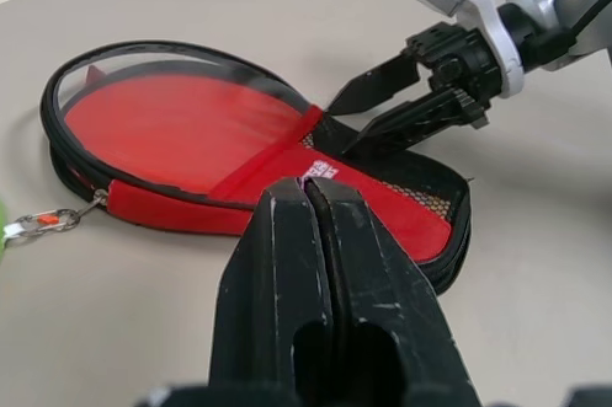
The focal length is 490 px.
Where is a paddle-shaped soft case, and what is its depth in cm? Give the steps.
Pixel: (182, 128)
Edge pixels: (41, 107), (468, 201)
Span in the image = sqrt((468 - 41)^2 + (201 - 107)^2) = 437 px
Physical span: about 26.6 cm
Distance from the camera = focal length * physical span / span in the image = 490 * 26.6 / 437 = 29.8 cm
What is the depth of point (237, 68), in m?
0.38
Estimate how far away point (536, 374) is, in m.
0.22
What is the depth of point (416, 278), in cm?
6.7
